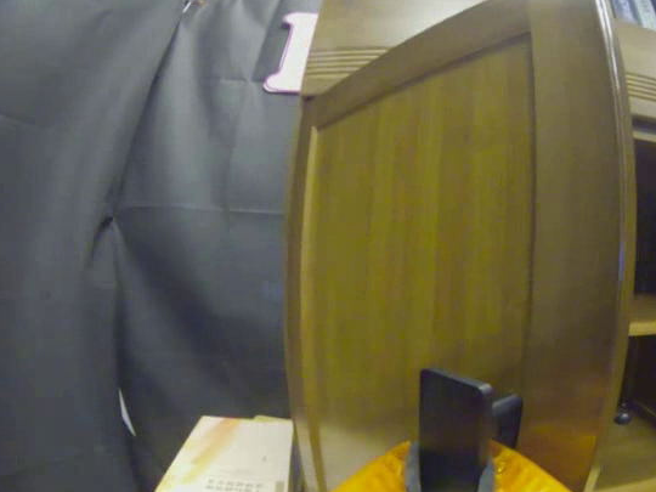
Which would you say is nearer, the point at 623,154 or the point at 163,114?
the point at 623,154

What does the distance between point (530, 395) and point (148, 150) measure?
98.0cm

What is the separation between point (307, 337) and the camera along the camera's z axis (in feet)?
1.05

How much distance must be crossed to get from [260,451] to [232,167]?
27.36 inches

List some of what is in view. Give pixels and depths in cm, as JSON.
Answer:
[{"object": "dark flat handle", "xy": [454, 422], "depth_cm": 10.4}]

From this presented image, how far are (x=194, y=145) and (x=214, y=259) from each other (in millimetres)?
320

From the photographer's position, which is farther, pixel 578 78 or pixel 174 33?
pixel 174 33

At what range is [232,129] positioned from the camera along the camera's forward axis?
3.054 ft

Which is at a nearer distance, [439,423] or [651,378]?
[439,423]

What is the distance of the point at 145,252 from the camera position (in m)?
0.84

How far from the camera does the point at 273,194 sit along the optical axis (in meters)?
0.92

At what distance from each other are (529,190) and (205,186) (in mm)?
856

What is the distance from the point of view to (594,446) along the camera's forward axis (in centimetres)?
10.0

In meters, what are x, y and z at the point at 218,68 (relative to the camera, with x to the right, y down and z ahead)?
(-0.339, -0.543, 0.956)

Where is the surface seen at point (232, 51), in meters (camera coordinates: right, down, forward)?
(-0.314, -0.616, 0.973)

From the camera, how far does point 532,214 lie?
5.36 inches

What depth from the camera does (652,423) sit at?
1.443 ft

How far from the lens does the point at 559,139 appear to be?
0.12 m
